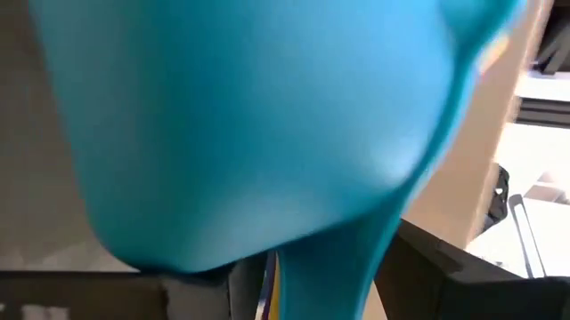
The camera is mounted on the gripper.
sideways + vertical offset from gripper axis to the teal cup near (258,124)
A rough figure will do. Spell it out.
left by two centimetres, up by four centimetres

